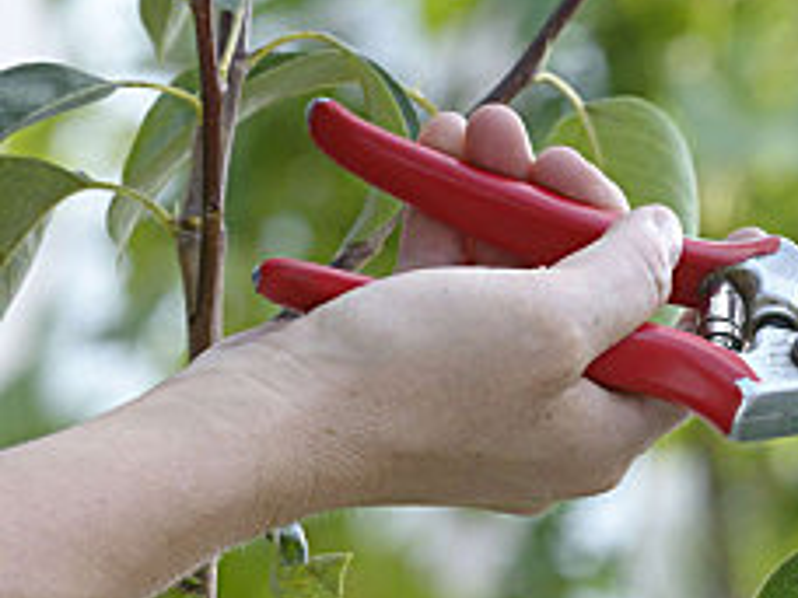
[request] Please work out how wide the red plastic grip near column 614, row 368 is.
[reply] 1.7 cm.
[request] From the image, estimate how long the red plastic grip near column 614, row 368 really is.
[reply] 12.0 cm.
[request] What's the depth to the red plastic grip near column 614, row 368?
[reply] 78.8 cm.
